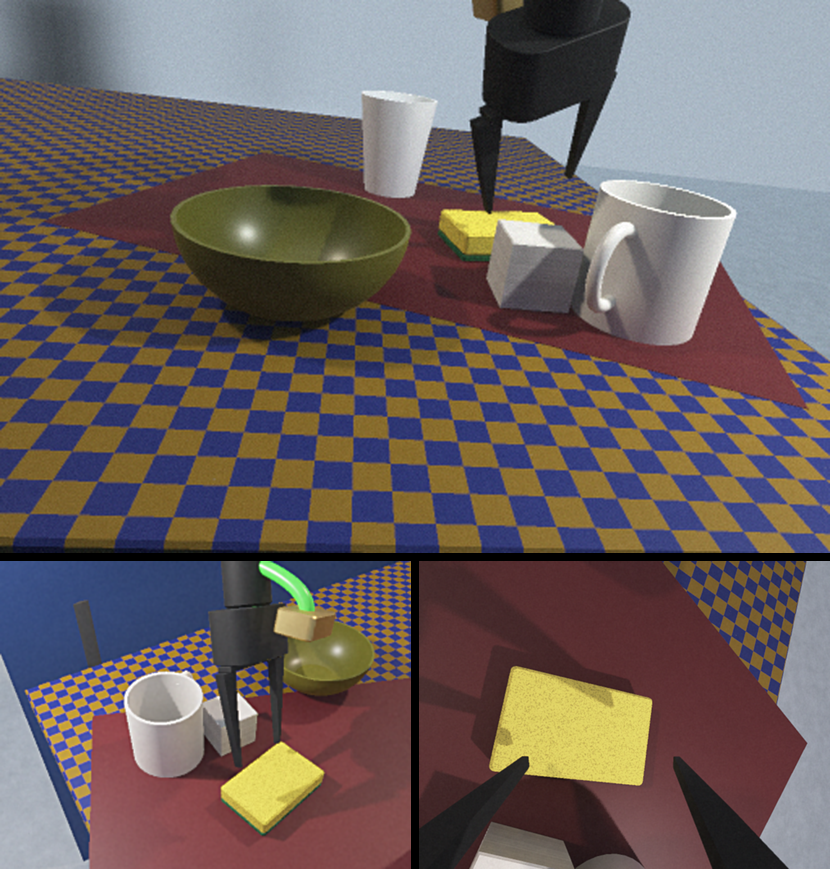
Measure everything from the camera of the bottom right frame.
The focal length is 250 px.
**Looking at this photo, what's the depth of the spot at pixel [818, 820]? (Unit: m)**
~1.447 m

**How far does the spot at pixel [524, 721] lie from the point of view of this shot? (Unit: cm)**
~16.1 cm

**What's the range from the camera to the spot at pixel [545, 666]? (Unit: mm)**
~194 mm

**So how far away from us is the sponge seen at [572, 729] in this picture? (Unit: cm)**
~17.1 cm

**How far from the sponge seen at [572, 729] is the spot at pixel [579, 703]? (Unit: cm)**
~1.9 cm

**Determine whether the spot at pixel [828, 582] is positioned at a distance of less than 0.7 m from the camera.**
no

